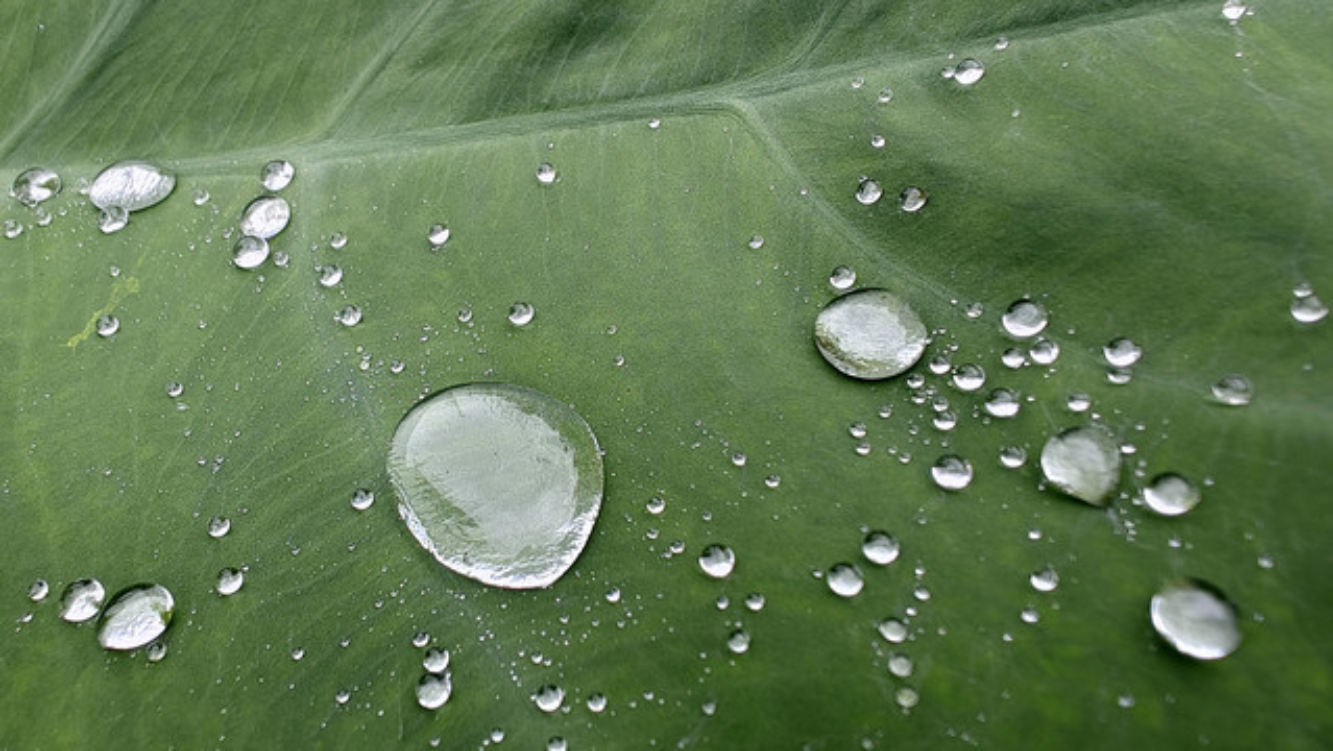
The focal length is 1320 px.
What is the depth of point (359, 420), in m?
0.088
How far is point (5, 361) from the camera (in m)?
0.096
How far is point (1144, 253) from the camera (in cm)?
8.1
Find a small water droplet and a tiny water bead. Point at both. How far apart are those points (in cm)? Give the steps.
Small water droplet: pixel (870, 334), depth ~ 8.4 cm
Tiny water bead: pixel (497, 482), depth ~ 8.5 cm
Gap across the image ~ 2.6 cm
Depth gap = 8.5 - 8.4 = 0.1 cm
Straight-line distance = sqrt(gap across the image**2 + depth gap**2) = sqrt(2.6**2 + 0.1**2) = 2.6 cm
